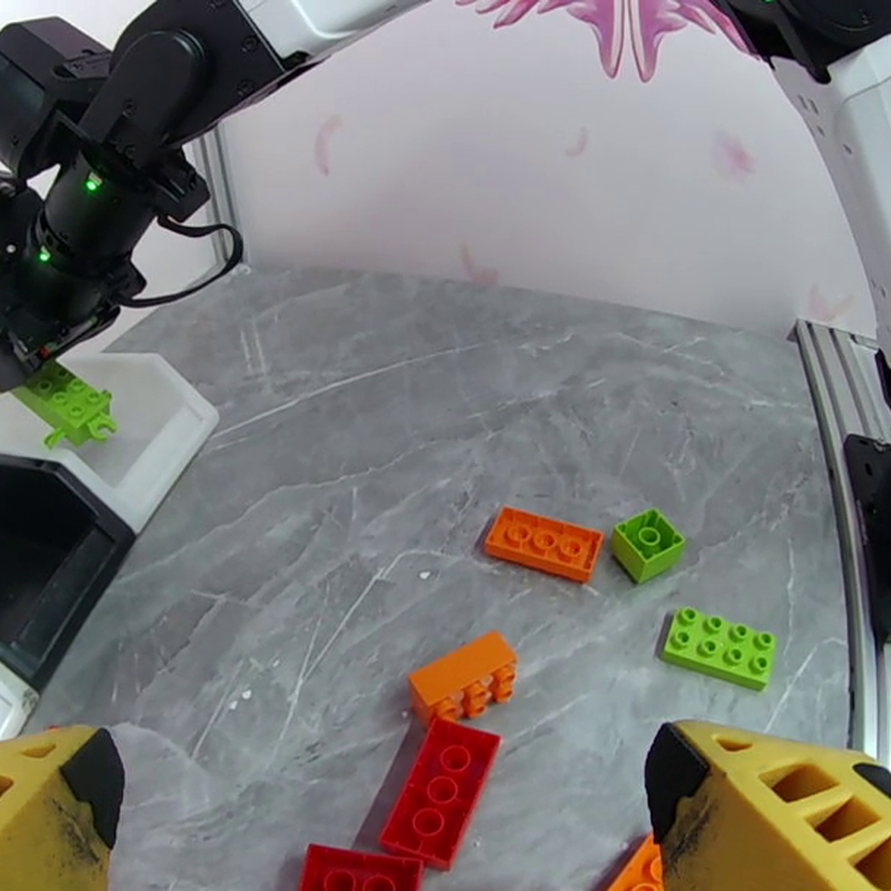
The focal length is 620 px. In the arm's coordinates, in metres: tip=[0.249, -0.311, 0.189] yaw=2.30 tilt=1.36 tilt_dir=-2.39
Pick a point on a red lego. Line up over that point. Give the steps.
Red lego: at (427, 827)
Going straight down, the gripper lands: below the picture
Offset right in the picture ~ -0.001 m
Offset up in the picture ~ 0.037 m
Picture right, in the arm's axes = (cos(yaw), sin(yaw)) = (cos(2.30), sin(2.30)) = (-0.666, 0.746)
Picture up, in the arm's axes = (-sin(yaw), cos(yaw)) = (-0.746, -0.666)
Move = offset right * picture right + offset up * picture up = -0.001 * (-0.666, 0.746) + 0.037 * (-0.746, -0.666) = (-0.027, -0.025) m
New position = tip + move = (0.249, -0.311) + (-0.027, -0.025) = (0.222, -0.336) m
Length of the move = sqrt((-0.027)**2 + (-0.025)**2) = 0.037 m
Lined up already (within 0.02 m)? 0.037 >= 0.02, so no
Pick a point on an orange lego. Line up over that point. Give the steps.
Orange lego: at (528, 540)
Going straight down, the gripper lands: below the picture
Offset right in the picture ~ 0.066 m
Offset up in the picture ~ 0.204 m
Picture right, in the arm's axes = (cos(yaw), sin(yaw)) = (cos(2.30), sin(2.30)) = (-0.666, 0.746)
Picture up, in the arm's axes = (-sin(yaw), cos(yaw)) = (-0.746, -0.666)
Move = offset right * picture right + offset up * picture up = 0.066 * (-0.666, 0.746) + 0.204 * (-0.746, -0.666) = (-0.196, -0.087) m
New position = tip + move = (0.249, -0.311) + (-0.196, -0.087) = (0.053, -0.398) m
Length of the move = sqrt((-0.196)**2 + (-0.087)**2) = 0.214 m
Lined up already (within 0.02 m)? 0.214 >= 0.02, so no
